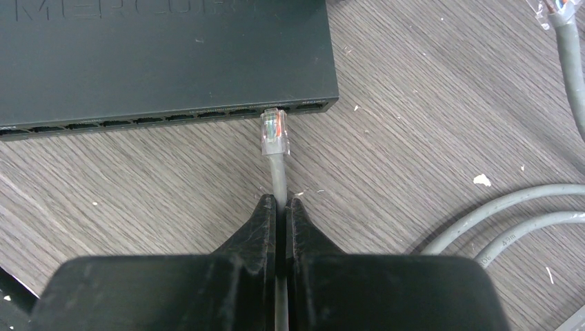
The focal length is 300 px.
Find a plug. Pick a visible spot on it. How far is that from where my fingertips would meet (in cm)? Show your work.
Where the fingertips would meet: at (282, 205), depth ≈ 14.9 cm
Plug: at (274, 132), depth ≈ 12.8 cm
Ahead = object depth - fingertip depth = 12.8 - 14.9 = -2.1 cm
Right of the fingertips ≈ -0.3 cm
Down from the fingertips ≈ -3.4 cm
Distance = √(ahead² + right² + down²) = √((-2.1)² + (-0.3)² + (-3.4)²) = 4.0 cm
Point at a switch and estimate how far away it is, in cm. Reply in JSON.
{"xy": [159, 62], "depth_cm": 12.7}
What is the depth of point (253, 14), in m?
0.134
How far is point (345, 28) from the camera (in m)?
0.167
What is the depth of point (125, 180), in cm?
14.5
